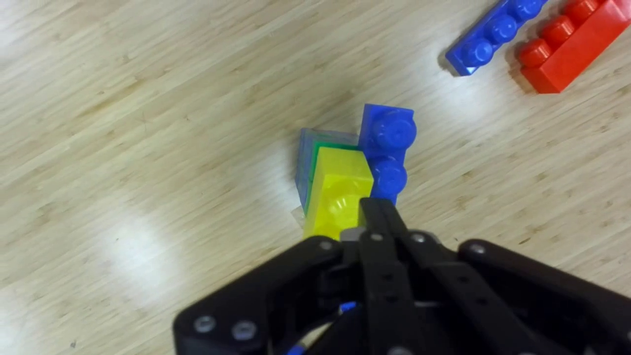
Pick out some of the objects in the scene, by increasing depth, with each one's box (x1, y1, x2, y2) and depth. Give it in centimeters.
blue toy brick: [358, 104, 417, 204]; 23.9 cm
blue toy brick: [446, 0, 548, 75]; 35.9 cm
red toy brick: [520, 0, 631, 94]; 37.2 cm

